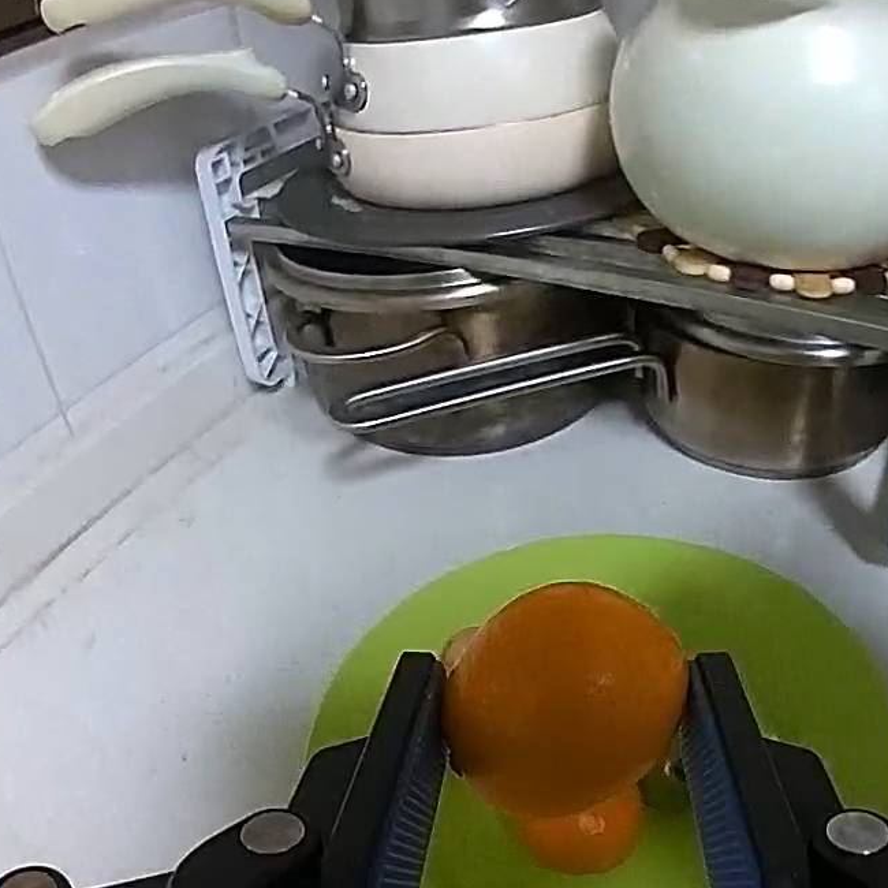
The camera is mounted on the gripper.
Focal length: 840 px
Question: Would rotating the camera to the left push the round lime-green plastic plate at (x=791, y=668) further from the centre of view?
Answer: yes

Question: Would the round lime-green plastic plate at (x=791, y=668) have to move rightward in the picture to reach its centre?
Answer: no

